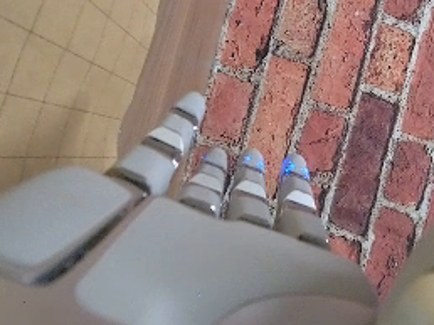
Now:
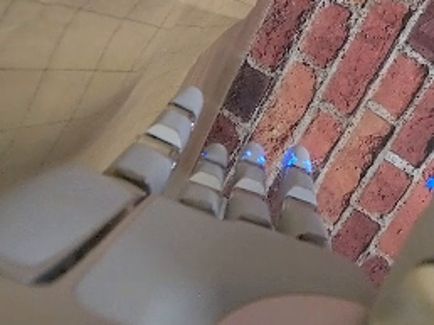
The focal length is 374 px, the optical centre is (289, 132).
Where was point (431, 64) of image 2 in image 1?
[362, 237]
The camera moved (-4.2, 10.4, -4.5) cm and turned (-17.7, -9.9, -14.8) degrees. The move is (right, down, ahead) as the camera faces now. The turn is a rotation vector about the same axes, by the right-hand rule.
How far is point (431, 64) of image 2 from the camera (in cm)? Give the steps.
In image 1: (362, 237)
Lens distortion: small, but non-square pixels can throw off triangulation
Estimated depth ≈ 58.0 cm
